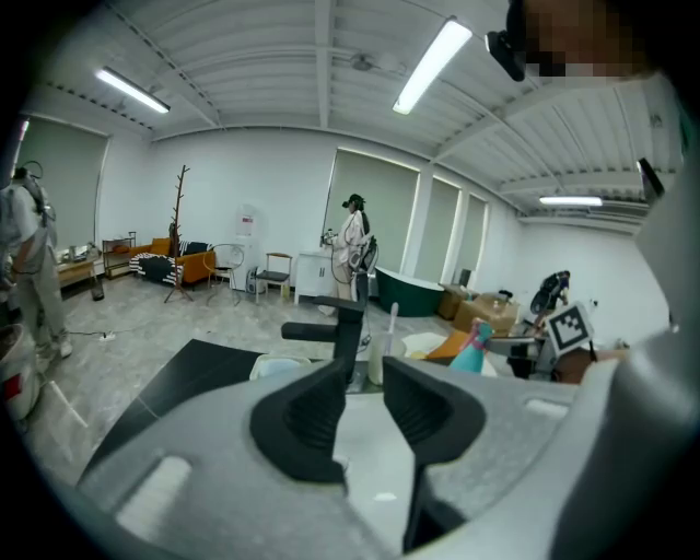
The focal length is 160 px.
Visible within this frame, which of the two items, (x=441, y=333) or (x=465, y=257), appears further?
(x=465, y=257)

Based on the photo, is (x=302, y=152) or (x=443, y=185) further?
(x=443, y=185)

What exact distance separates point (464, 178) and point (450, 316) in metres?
2.70

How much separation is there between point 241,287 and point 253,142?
2.35 metres

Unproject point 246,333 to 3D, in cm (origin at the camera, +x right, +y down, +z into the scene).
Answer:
(-108.2, 57.1, 140.6)

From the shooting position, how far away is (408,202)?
2.76 metres

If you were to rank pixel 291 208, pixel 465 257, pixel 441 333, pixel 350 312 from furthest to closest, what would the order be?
pixel 465 257
pixel 291 208
pixel 441 333
pixel 350 312

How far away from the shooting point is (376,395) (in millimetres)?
309

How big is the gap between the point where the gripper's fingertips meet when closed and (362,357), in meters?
1.53

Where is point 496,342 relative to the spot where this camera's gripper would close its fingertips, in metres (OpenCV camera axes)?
(0.250, 0.072, 0.129)

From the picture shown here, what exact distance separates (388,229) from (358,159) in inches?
51.67

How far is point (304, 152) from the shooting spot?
7.252 ft

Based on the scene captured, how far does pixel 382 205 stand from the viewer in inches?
105.91

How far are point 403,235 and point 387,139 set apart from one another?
1.64m

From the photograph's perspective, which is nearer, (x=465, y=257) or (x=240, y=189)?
(x=240, y=189)

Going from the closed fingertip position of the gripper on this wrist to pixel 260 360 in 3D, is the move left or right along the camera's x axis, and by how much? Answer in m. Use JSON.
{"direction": "left", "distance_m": 0.216}

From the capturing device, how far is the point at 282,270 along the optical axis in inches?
86.75

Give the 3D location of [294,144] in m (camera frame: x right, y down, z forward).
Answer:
(-0.985, -2.091, 2.145)

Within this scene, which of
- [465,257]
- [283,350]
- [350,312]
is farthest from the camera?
[465,257]

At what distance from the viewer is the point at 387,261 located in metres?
2.96

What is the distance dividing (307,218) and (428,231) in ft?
7.06

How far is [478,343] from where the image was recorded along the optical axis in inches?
11.07

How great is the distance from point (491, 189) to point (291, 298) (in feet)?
13.97

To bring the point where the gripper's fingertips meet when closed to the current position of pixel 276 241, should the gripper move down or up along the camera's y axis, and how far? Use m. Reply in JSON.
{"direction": "up", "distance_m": 0.600}

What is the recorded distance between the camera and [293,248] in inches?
99.77

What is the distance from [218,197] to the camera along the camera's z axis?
2.10 meters

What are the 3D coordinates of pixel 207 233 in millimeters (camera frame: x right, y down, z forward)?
(-2522, -710, 2190)
